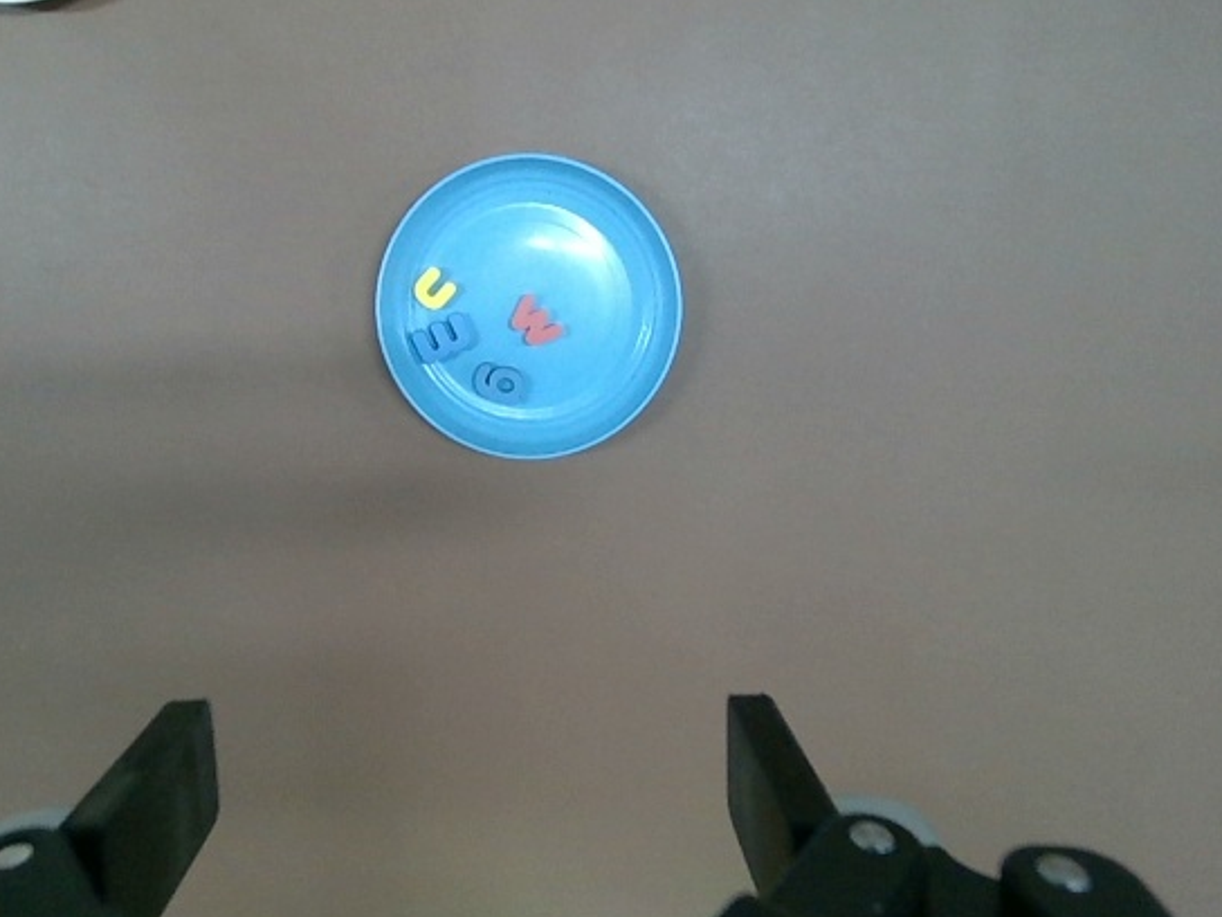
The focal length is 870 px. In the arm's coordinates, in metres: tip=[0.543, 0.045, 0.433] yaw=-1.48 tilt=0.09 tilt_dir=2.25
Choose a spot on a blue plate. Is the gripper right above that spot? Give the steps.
Blue plate: pixel (594, 232)
Going straight down, the gripper lands at: (553, 377)
Offset right in the picture ≈ 0.028 m
Offset up in the picture ≈ 0.096 m
Picture right, in the arm's axes = (cos(yaw), sin(yaw)) = (cos(-1.48), sin(-1.48)) = (0.091, -0.996)
Picture up, in the arm's axes = (-sin(yaw), cos(yaw)) = (0.996, 0.091)
Move = offset right × picture right + offset up × picture up = 0.028 × (0.091, -0.996) + 0.096 × (0.996, 0.091) = (0.098, -0.019) m
Goal = tip + move = (0.543, 0.045) + (0.098, -0.019) = (0.641, 0.026) m
Distance to move = √(0.098² + (-0.019)²) = 0.100 m
Lined up (within 0.02 m)? 0.100 ≥ 0.02, so no
